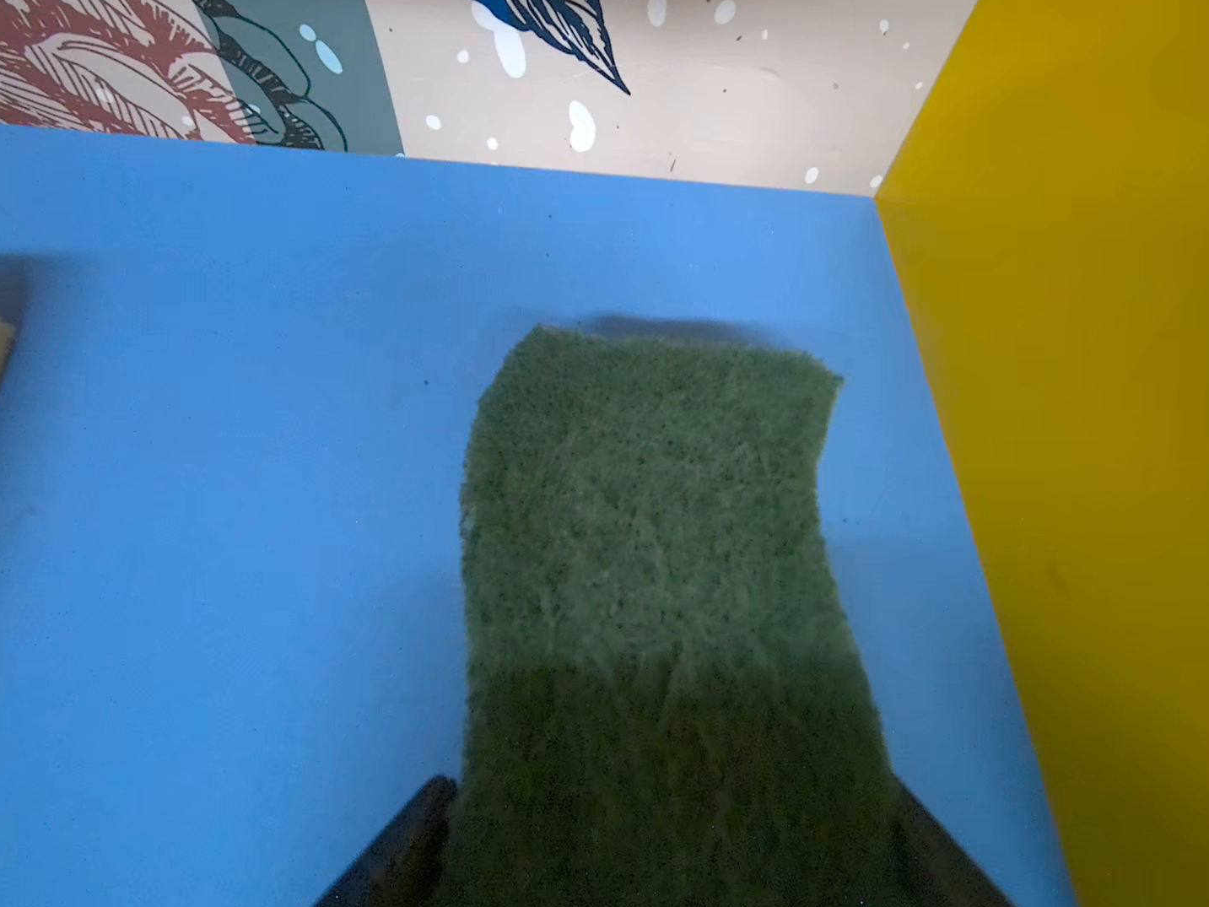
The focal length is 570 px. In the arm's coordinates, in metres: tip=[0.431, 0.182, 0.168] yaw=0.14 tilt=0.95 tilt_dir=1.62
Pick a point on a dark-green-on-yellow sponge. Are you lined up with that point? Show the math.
Dark-green-on-yellow sponge: at (669, 840)
Where the gripper would land if it went straight down: (666, 803)
Error right in the image ≈ -0.002 m
Error up in the image ≈ -0.004 m
Image right, in the arm's axes = (cos(yaw), sin(yaw)) = (cos(0.14), sin(0.14)) = (0.990, 0.140)
Image up, in the arm's axes = (-sin(yaw), cos(yaw)) = (-0.140, 0.990)
Move = error right × image right + error up × image up = -0.002 × (0.990, 0.140) + (-0.004) × (-0.140, 0.990) = (-0.001, -0.004) m
Target = tip + move = (0.431, 0.182) + (-0.001, -0.004) = (0.430, 0.178) m
Distance to move = √((-0.001)² + (-0.004)²) = 0.004 m
Lined up (within 0.02 m)? 0.004 < 0.02, so yes
